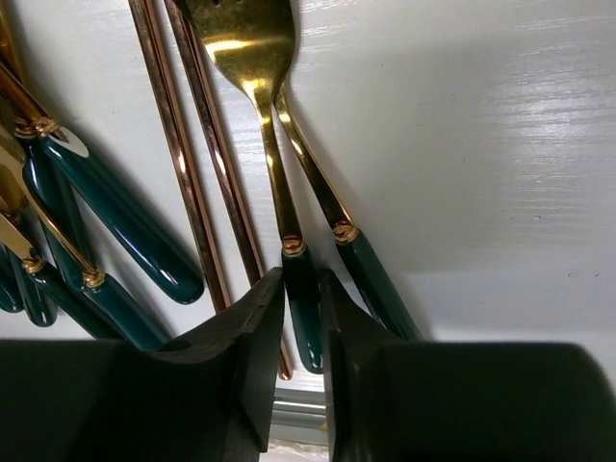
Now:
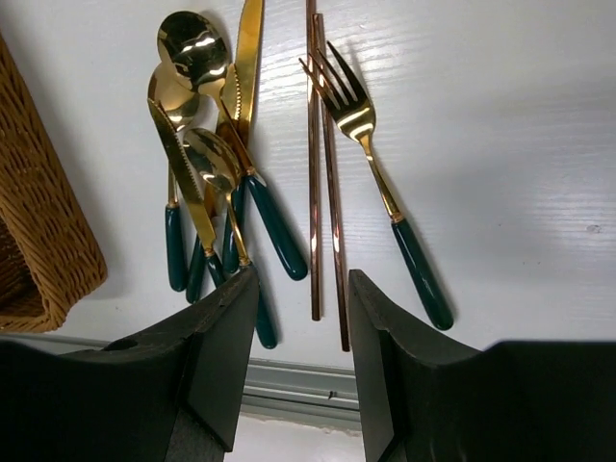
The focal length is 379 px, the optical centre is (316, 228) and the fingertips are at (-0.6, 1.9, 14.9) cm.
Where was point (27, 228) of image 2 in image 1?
out of view
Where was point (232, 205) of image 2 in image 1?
[32, 191]
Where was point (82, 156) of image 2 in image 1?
out of view
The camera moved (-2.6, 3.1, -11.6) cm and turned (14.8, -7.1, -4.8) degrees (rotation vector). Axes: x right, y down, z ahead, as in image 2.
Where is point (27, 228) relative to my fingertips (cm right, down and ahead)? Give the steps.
Match in image 1: out of view, so can't triangulate
Depth by eye ≈ 27.6 cm
Right of the camera ≈ -21.4 cm
Down from the camera ≈ 0.0 cm
Offset = (right, down, depth) - fingertips = (-21.4, 0.0, 27.6) - (-0.6, 1.9, 14.9) = (-20.8, -1.9, 12.7) cm
Between the fingers? no
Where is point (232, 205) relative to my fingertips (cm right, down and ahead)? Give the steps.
Match in image 1: (32, 191)
Lens distortion: small
Corrected for the turn = (32, 191) rotated by (-14.8, 7.1, 4.8) degrees = (99, 268)
Shift in x = 99 - 232 = -133 px
Pixels from centre = 99 - 316 = -217 px
Depth = (focal length · move right - pixels from centre · move ahead) / shift = (379 · (-2.6) - (-217) · (-11.6)) / (-133) = (-985.4 - 2517.2) / (-133) = -3502.6 / (-133) = 26.3 cm
Right of the camera = (x - centre x) · depth / focal length = (232 - 316) · 26.3 / 379 = -5.8 cm
Down from the camera = (y - centre y) · depth / focal length = (205 - 228) · 26.3 / 379 = -1.6 cm
Offset = (right, down, depth) - fingertips = (-5.8, -1.6, 26.3) - (-0.6, 1.9, 14.9) = (-5.2, -3.5, 11.4) cm
Between the fingers? no
